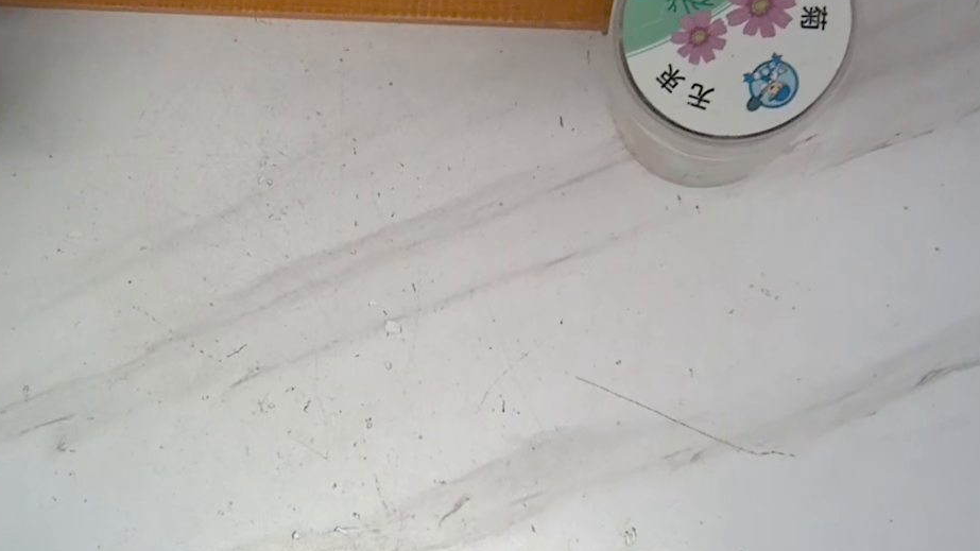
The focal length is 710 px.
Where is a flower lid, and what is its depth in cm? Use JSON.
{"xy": [733, 6], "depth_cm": 25.2}
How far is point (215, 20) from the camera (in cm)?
40.7
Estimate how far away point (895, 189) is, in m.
0.31
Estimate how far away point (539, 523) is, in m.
0.34
